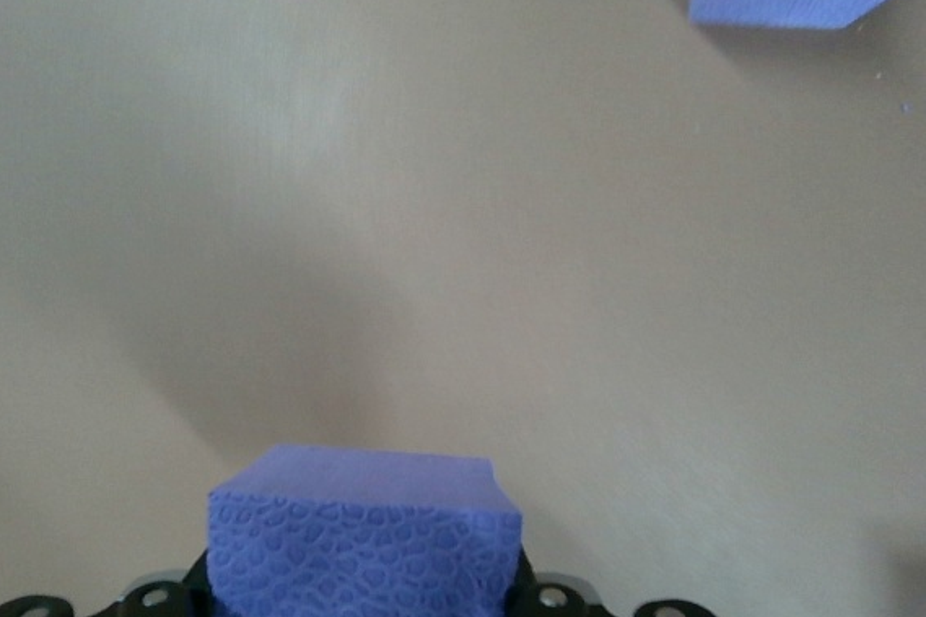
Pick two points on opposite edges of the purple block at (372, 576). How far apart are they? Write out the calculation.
True size ≈ 5.3 cm
Edges: (209, 576), (513, 576)
Size in the image = 513 - 209 = 304 px
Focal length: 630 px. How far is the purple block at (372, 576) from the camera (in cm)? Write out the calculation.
Depth = focal length · true size / size in the image = 630 · 5.3 / 304 = 11.0 cm
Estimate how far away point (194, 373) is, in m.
0.261
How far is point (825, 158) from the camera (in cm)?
24.9
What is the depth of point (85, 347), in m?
0.262
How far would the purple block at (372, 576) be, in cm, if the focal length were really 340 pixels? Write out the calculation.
Depth = focal length · true size / size in the image = 340 · 5.3 / 304 = 5.9 cm
